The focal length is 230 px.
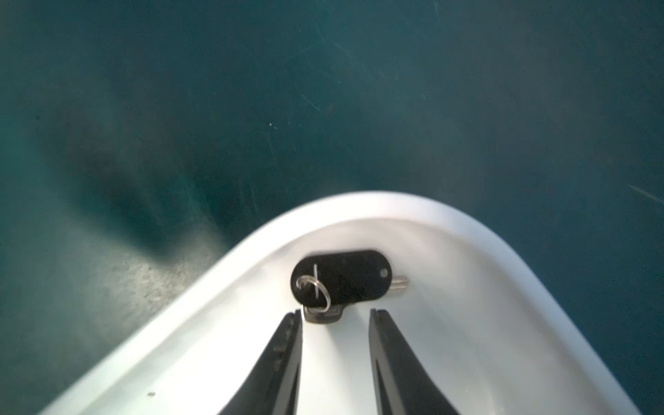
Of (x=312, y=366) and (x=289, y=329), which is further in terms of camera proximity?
(x=312, y=366)

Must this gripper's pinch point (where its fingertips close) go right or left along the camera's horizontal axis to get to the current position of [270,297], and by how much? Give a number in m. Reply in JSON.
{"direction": "left", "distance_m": 0.030}

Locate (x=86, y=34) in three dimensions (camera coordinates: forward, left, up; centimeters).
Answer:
(11.7, 12.3, 7.8)

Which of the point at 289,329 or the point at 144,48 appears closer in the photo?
the point at 289,329

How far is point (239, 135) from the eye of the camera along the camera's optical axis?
0.121 meters

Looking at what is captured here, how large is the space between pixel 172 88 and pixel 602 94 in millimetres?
243

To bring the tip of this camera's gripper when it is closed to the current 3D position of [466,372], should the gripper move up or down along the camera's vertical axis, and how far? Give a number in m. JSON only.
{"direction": "down", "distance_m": 0.031}

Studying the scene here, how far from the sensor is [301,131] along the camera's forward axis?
124 millimetres

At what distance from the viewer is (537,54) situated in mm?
136

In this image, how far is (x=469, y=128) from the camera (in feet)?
0.429

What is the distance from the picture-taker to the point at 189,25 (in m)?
0.121

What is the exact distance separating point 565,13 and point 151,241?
0.261 m

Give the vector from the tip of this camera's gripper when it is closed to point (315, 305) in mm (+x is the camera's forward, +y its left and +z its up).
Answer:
(13, 8, 6)

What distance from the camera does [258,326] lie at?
111 millimetres

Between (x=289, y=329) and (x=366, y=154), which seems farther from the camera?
(x=366, y=154)

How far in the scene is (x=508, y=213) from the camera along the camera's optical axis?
131 mm

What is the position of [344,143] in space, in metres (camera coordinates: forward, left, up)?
(0.125, -0.008, 0.030)

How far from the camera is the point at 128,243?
115 mm

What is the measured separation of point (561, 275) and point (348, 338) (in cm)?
12.6

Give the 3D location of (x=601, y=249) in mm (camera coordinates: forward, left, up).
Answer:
(134, -157, -26)

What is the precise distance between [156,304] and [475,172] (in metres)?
0.180

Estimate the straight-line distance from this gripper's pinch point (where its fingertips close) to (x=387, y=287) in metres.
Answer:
0.034

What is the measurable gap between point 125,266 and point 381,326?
125 millimetres

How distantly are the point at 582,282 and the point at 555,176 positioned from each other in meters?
0.059

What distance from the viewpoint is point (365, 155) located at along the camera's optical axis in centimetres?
12.6
